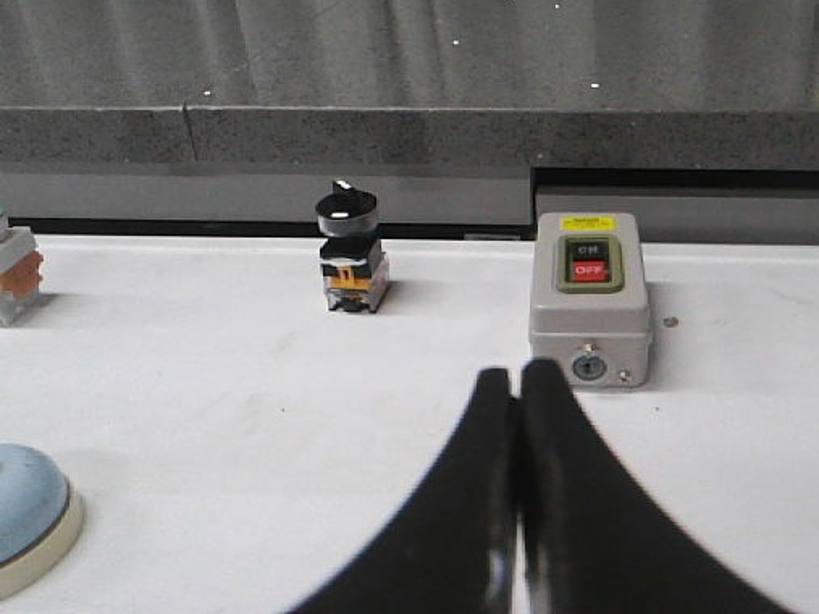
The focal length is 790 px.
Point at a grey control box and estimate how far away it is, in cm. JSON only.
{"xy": [590, 302], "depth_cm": 37.9}
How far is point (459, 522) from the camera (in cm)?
7.4
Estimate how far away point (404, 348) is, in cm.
43.3
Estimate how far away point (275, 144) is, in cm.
51.3
